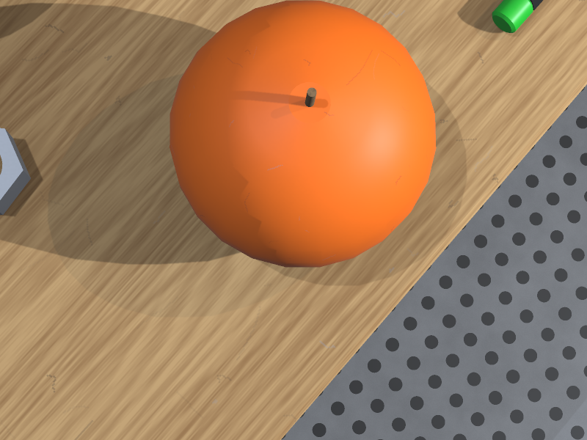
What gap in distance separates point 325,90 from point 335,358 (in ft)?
0.33

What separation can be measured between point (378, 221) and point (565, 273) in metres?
0.82

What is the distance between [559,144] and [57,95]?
82.4 cm

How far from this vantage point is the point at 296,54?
31.0cm

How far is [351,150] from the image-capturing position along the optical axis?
30.7cm

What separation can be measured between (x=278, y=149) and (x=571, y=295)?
0.85 metres

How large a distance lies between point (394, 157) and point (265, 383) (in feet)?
0.31

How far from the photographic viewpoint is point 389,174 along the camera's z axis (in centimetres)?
31.4

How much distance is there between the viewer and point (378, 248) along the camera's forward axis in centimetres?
37.5

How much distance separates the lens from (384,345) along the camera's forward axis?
108.8cm

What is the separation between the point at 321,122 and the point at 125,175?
0.308 ft

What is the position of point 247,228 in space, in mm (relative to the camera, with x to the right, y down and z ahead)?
(-13, 2, 320)

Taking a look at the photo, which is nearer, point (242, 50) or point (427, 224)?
point (242, 50)

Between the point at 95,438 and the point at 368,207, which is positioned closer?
the point at 368,207

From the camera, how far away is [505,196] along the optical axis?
1.12 m

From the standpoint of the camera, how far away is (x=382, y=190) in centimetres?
31.5

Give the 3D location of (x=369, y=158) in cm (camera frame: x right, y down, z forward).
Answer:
(2.1, -1.7, 31.0)

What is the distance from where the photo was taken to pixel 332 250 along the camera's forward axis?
12.78 inches

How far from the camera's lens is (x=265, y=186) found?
1.013ft

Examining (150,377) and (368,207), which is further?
(150,377)

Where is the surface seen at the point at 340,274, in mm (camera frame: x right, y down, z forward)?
(15, 18, 373)
